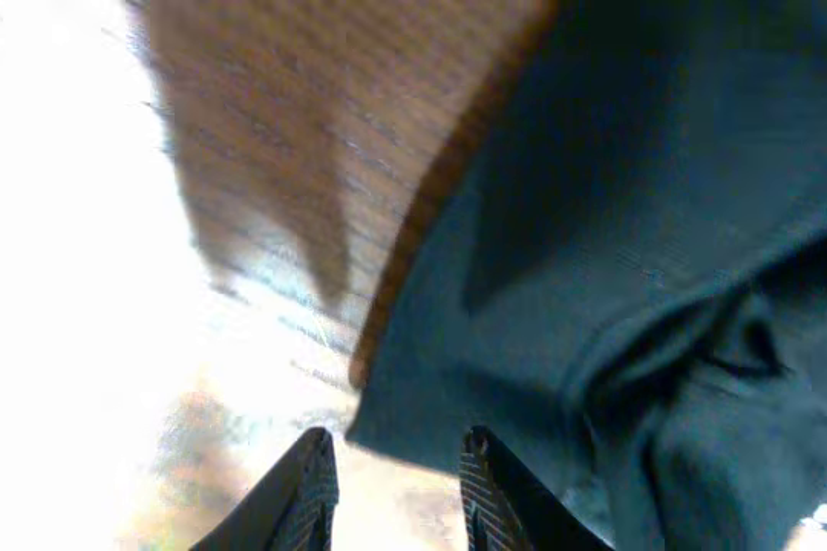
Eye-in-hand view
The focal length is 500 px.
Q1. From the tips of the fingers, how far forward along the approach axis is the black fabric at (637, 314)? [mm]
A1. 38 mm.

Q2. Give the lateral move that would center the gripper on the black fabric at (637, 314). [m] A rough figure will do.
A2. Right: 0.06 m.

